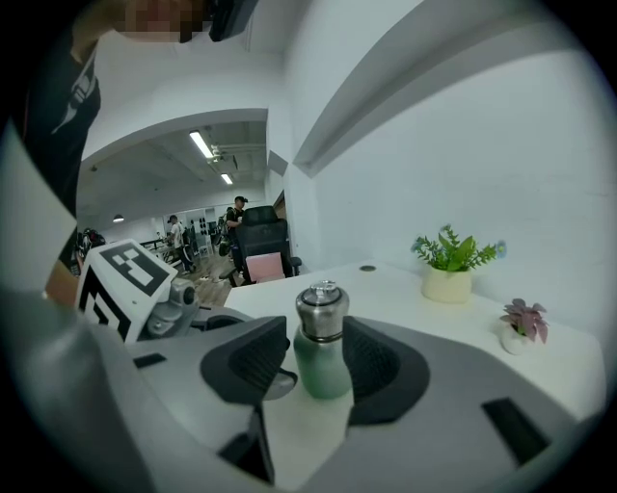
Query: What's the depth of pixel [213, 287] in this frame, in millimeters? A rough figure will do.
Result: approx. 2424 millimeters
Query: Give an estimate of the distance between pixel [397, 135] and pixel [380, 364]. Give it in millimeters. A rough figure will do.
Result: approx. 633 millimeters
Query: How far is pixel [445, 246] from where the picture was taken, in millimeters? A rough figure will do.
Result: approx. 280 millimeters
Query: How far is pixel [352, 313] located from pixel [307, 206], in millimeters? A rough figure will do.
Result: approx. 1095 millimeters
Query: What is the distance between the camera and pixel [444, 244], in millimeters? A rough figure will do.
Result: approx. 284 millimeters
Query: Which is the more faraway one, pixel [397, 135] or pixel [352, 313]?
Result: pixel [397, 135]
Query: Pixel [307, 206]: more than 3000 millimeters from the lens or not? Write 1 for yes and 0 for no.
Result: 0
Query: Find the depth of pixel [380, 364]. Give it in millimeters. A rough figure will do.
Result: approx. 65 millimeters
